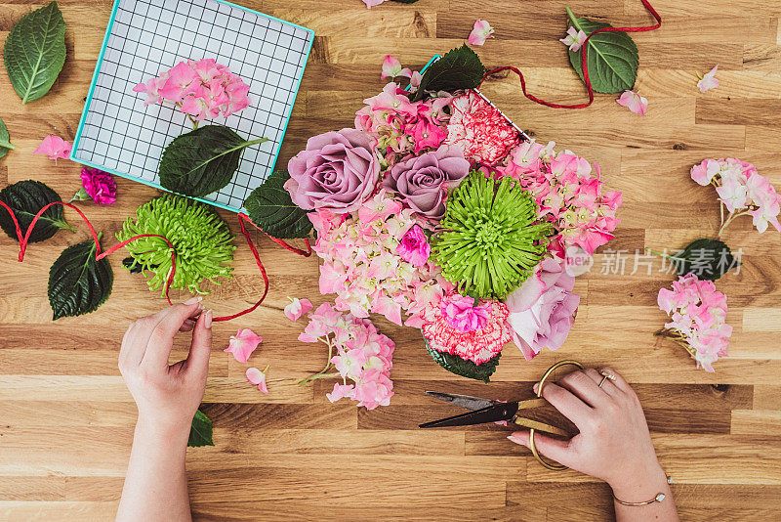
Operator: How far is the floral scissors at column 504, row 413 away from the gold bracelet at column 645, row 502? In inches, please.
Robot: 7.7 inches
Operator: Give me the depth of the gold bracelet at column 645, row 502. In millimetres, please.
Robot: 756 millimetres
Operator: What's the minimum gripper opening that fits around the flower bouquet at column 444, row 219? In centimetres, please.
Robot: 25.5 centimetres
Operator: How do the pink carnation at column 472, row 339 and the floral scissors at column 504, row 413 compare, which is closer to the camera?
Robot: The pink carnation
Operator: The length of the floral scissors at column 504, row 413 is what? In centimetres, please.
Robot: 16.9 centimetres
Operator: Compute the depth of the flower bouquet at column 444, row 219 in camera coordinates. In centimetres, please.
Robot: 53.1 centimetres
